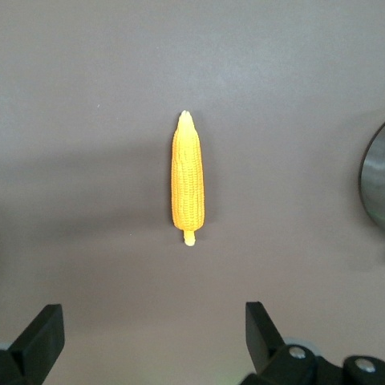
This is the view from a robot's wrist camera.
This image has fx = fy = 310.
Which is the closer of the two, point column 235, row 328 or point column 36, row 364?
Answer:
point column 36, row 364
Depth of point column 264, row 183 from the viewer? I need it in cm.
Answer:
51.1 cm
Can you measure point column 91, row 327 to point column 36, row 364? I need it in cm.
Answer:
49.9 cm
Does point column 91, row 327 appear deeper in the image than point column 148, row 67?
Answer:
yes
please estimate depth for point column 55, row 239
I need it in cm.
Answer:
51.6 cm
